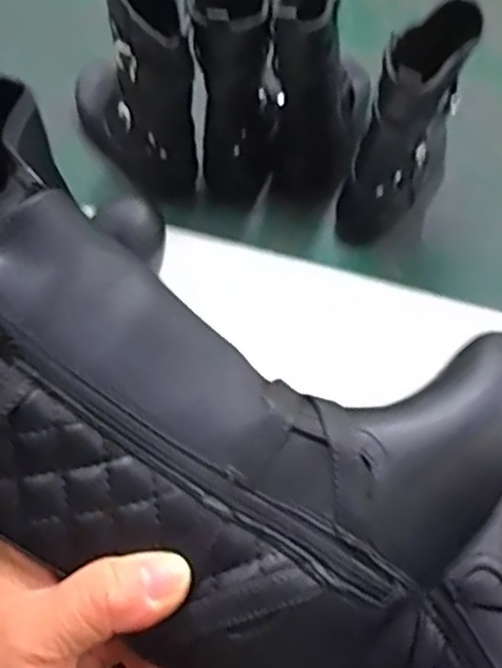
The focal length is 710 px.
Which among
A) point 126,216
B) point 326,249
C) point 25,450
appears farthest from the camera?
point 326,249

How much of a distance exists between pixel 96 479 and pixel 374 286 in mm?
348

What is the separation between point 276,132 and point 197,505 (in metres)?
0.45

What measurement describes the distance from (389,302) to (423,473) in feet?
0.98

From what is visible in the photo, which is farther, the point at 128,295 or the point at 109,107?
the point at 109,107

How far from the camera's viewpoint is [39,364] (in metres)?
0.25

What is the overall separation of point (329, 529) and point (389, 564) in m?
0.02

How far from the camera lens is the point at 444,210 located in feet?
2.22

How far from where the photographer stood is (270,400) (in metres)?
0.26

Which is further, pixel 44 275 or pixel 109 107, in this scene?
pixel 109 107

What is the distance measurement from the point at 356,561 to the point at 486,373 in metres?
0.09

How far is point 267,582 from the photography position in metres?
0.25

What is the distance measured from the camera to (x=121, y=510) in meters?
0.25

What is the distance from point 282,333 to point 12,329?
1.077 ft

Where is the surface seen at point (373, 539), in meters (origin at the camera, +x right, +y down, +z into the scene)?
(0.042, 0.071, 0.251)

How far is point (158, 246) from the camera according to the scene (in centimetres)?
53.0

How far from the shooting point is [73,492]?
0.25 m

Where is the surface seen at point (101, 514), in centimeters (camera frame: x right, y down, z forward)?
(-5.2, 6.2, 24.9)

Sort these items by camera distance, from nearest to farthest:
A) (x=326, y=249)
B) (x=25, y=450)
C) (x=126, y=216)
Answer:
(x=25, y=450)
(x=126, y=216)
(x=326, y=249)

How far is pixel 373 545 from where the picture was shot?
251 mm

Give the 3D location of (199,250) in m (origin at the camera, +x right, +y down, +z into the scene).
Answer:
(-0.041, -0.067, 0.557)

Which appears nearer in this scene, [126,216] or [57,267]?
[57,267]

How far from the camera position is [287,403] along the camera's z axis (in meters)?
0.27
